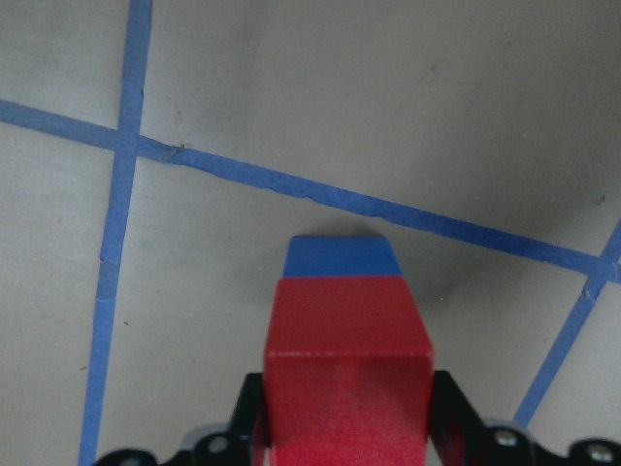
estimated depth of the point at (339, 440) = 135 mm
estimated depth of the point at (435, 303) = 230 mm
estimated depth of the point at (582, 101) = 195 mm
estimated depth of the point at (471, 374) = 245 mm
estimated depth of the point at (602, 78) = 191 mm
